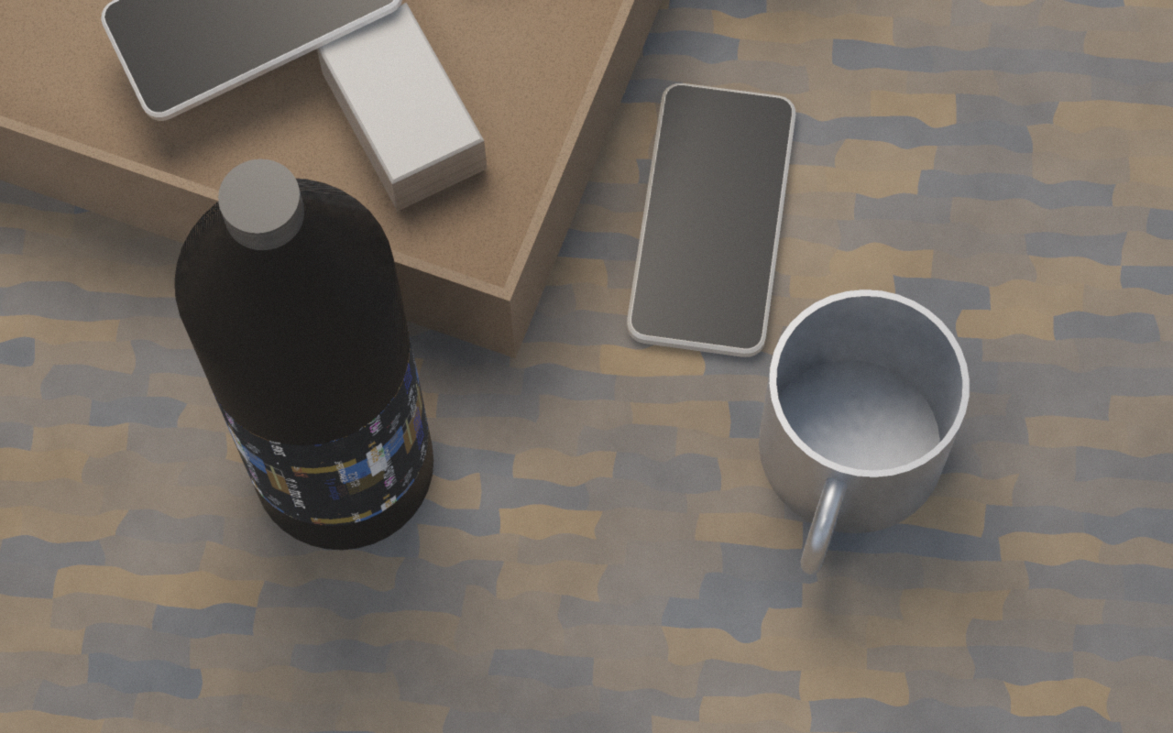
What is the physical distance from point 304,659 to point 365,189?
243mm

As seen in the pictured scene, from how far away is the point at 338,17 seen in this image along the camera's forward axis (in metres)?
1.243

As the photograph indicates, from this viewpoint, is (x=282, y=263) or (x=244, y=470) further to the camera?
(x=244, y=470)

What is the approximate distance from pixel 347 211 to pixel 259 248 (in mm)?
62

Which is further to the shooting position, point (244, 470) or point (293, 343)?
point (244, 470)

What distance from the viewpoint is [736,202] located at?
1249 millimetres

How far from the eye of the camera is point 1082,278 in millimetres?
1241

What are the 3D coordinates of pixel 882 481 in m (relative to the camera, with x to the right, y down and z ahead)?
(0.133, 0.052, 1.122)

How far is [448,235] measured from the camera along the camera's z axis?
4.099 feet

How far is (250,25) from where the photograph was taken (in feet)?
4.081

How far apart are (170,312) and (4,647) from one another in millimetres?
184

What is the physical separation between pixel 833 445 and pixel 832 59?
21.2 cm

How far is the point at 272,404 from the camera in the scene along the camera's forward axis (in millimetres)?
1004

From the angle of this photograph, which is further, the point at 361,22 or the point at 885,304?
the point at 361,22

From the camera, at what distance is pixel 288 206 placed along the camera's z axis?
918 mm

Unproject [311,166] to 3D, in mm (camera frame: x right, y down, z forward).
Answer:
(-140, -101, 1264)

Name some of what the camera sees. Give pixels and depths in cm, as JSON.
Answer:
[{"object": "mug", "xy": [860, 413], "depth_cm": 121.3}, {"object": "bottle", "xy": [308, 355], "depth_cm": 97.1}]

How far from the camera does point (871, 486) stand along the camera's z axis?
3.696 feet
